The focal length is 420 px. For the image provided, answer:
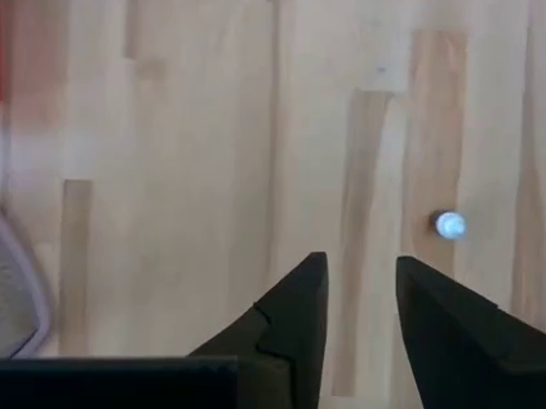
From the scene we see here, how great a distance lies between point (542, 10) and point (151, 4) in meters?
0.295

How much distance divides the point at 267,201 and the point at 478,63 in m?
0.189

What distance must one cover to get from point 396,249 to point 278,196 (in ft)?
0.324

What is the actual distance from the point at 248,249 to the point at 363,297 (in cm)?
9.5

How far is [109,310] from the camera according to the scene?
347 mm

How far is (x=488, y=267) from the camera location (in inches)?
11.75

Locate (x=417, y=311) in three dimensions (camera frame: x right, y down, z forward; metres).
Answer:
(0.030, 0.022, 0.085)

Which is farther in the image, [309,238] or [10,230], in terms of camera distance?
[10,230]

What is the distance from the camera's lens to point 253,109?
0.321 meters

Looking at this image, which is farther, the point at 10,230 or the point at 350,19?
the point at 10,230

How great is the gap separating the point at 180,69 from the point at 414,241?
0.731 feet

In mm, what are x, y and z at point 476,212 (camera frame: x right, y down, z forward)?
(153, 6, 298)

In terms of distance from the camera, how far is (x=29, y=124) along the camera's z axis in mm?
350

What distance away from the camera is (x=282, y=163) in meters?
0.320

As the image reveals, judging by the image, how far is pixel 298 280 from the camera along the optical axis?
8.9 cm

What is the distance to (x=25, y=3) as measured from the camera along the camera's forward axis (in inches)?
13.61

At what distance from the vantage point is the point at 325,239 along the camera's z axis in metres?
0.317

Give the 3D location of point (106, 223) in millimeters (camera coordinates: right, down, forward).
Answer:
(-129, 15, 344)

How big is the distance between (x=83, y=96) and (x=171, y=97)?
0.070m

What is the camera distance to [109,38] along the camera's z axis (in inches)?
13.26

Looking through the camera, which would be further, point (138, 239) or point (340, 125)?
point (138, 239)
